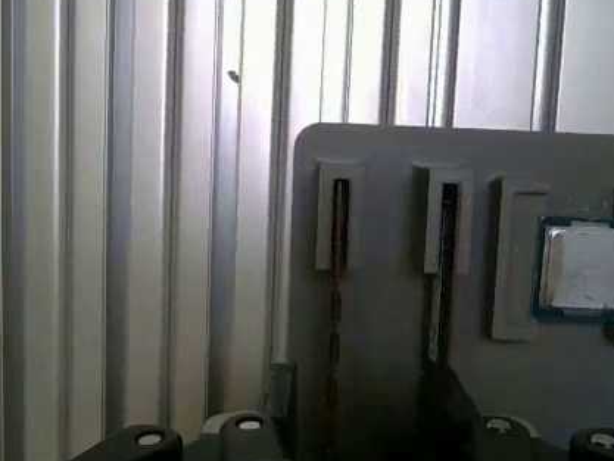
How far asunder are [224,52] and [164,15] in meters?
0.026

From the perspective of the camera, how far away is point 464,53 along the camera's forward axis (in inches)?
8.40

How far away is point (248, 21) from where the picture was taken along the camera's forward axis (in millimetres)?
213

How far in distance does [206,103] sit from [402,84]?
0.240 feet

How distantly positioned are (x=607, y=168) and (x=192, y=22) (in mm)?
161

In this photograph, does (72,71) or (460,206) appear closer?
(460,206)

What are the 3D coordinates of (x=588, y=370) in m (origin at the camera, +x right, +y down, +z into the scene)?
(0.107, 0.053, 0.218)

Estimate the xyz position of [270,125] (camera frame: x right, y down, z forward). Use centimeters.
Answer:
(-1.4, -3.9, 21.7)

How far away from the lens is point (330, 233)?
196 mm

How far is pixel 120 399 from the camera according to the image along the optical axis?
22.9 centimetres

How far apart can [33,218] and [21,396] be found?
7.1cm

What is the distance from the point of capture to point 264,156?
0.218 m

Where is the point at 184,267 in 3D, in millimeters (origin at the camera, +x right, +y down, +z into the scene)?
(-47, 14, 223)

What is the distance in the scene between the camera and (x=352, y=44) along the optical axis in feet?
0.701

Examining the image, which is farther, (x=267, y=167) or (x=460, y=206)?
(x=267, y=167)

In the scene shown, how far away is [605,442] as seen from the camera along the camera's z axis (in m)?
0.106

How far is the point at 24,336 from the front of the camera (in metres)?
0.226

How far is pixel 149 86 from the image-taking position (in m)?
0.216

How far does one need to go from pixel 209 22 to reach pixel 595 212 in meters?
0.157

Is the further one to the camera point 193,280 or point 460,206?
point 193,280

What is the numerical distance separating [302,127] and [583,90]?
10.6cm

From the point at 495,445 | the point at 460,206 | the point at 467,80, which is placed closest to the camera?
the point at 495,445

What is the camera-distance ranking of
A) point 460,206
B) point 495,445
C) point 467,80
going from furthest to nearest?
point 467,80 → point 460,206 → point 495,445
